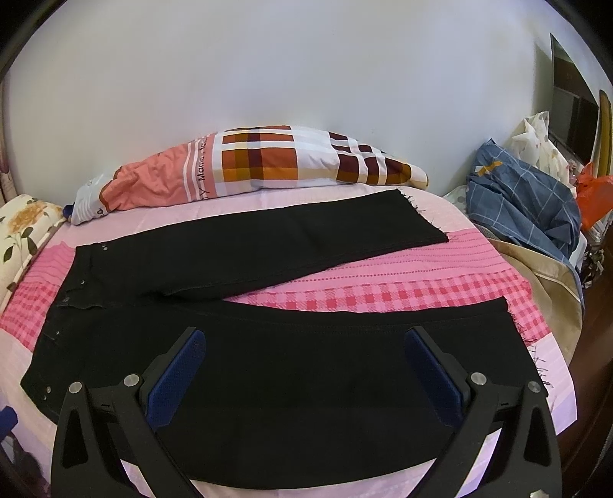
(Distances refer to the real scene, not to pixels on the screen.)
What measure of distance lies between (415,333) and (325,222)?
1.155 feet

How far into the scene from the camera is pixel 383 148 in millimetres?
646

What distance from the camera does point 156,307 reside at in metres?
0.257

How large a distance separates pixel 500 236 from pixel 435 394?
65.4cm

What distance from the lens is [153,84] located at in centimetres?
40.5

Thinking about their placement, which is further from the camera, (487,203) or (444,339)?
(487,203)

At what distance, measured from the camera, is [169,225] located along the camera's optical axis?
415 millimetres

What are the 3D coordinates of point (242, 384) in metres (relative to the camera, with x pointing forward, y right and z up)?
(0.206, -0.062, -0.121)

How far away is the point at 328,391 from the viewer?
205 millimetres

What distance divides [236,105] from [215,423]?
664 millimetres

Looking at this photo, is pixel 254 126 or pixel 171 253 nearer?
pixel 171 253

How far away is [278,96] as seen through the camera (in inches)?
20.26

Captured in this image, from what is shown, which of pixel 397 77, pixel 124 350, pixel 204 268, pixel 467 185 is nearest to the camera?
pixel 124 350

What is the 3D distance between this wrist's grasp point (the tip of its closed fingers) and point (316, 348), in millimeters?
123

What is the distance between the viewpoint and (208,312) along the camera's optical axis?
0.262m

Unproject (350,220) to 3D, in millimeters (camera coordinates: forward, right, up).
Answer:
(445, 86, 77)

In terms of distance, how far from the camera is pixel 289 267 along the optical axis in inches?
13.57

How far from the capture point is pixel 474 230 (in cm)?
43.9

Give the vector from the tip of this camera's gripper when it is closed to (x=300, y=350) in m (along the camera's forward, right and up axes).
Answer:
(0.108, -0.006, -0.057)

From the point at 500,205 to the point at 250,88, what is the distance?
0.780m

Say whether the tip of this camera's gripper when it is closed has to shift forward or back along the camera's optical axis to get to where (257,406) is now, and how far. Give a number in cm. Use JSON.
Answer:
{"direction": "forward", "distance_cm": 6.1}

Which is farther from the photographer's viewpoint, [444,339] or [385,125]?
[385,125]

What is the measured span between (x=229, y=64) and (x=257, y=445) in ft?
2.409

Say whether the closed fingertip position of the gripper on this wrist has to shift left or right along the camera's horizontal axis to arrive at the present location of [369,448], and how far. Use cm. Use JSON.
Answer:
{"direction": "right", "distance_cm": 5.6}

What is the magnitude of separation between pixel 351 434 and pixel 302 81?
2.321 ft

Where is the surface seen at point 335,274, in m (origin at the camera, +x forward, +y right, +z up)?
(0.338, 0.042, -0.019)

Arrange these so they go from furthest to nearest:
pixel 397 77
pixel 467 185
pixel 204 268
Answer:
pixel 467 185
pixel 397 77
pixel 204 268
